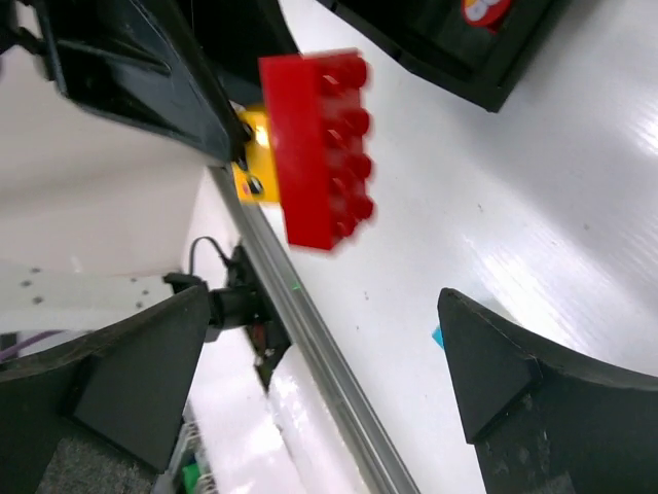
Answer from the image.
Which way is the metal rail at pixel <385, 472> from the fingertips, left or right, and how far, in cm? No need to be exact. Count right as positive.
6
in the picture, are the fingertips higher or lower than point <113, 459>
higher
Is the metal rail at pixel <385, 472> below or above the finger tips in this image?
below
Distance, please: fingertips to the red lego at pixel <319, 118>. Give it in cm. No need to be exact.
6
